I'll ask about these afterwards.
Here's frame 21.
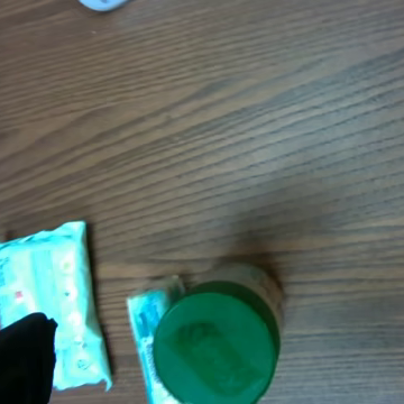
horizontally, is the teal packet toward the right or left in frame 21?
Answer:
Left
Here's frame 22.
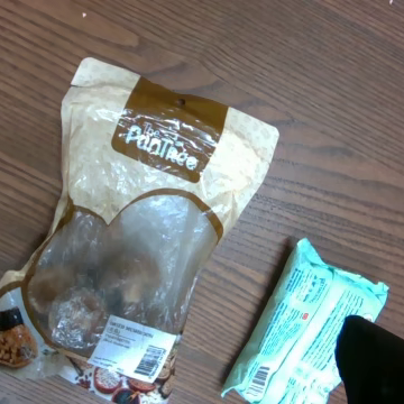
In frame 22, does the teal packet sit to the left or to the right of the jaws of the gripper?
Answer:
Right
